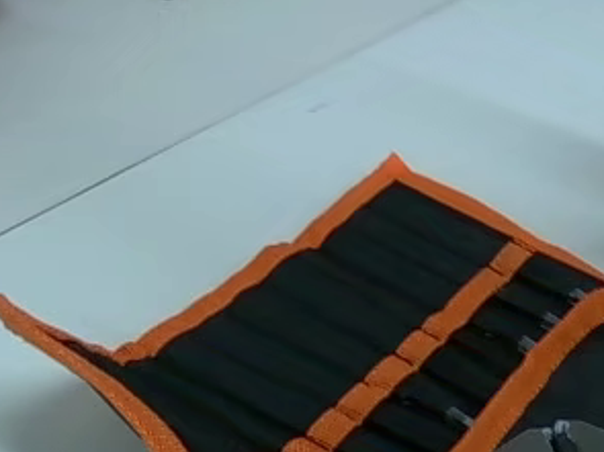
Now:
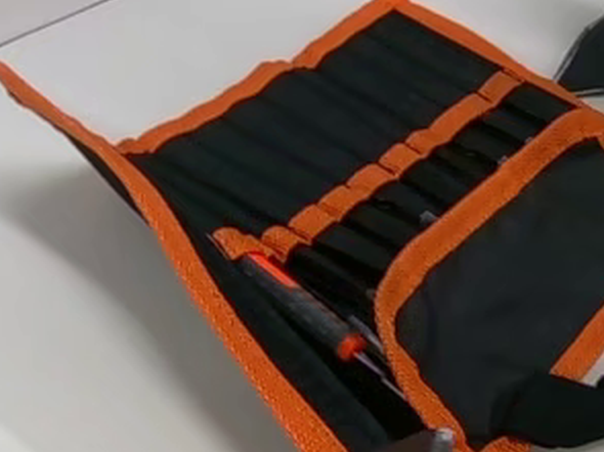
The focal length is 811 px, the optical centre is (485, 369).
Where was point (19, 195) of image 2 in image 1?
[9, 415]
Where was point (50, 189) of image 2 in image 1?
[42, 407]
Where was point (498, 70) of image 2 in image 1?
[508, 241]
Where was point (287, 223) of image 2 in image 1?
[306, 433]
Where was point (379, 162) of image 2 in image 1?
[397, 353]
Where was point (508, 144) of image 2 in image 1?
[528, 321]
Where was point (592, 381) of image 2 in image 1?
out of view
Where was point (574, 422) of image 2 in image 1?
out of view
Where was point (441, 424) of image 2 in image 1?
out of view
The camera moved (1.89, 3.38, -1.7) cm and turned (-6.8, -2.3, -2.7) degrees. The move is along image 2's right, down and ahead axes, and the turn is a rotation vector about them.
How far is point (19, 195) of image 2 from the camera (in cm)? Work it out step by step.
Match in image 1: (9, 415)
Lens distortion: too large to triangulate
Estimated depth ≈ 24.7 cm
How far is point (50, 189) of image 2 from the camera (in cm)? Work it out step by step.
Match in image 1: (42, 407)
Lens distortion: small
With the camera's turn undone = (42, 407) rotated by (6.8, 2.3, 2.7) degrees = (83, 291)
Shift in y = 291 - 189 = 102 px
Pixels from centre = 291 - 369 = -78 px
Depth = (focal length * move down - pixels from centre * move ahead) / shift = (811 * 3.38 - (-78) * (-1.7)) / 102 = (2741.18 - 132.6) / 102 = 2608.58 / 102 = 25.6 cm
